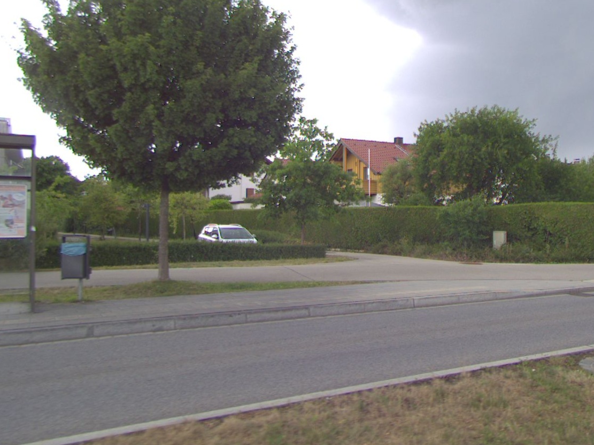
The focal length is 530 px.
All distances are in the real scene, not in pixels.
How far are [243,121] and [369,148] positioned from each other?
105 ft

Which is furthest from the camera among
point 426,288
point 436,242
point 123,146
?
point 436,242

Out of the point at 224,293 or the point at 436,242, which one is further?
the point at 436,242

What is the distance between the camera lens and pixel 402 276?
1220cm

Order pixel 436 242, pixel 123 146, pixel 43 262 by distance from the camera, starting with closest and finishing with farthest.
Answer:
1. pixel 123 146
2. pixel 43 262
3. pixel 436 242

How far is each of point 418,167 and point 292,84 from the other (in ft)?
52.1

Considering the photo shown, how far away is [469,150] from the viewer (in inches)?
873

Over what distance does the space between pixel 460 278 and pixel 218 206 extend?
2681 centimetres

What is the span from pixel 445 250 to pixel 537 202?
149 inches

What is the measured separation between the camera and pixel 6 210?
9.21 metres

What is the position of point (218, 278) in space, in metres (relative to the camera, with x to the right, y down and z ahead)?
(-1.74, 1.19, 12.00)

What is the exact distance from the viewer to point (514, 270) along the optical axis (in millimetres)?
13684

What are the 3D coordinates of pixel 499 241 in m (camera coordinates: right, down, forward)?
(7.50, 0.69, 19.16)

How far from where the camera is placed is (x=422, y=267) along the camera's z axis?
553 inches

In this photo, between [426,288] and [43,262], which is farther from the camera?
[43,262]

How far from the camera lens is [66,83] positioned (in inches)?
354

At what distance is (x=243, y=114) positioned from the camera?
8.96 m

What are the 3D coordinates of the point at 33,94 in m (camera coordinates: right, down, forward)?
(-5.08, -2.40, 10.43)

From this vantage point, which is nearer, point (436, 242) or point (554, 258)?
point (554, 258)

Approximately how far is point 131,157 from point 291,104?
117 inches

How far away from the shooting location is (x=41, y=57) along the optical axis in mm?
8892

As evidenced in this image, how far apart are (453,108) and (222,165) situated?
17.0 meters

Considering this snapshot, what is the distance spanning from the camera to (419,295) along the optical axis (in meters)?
9.49
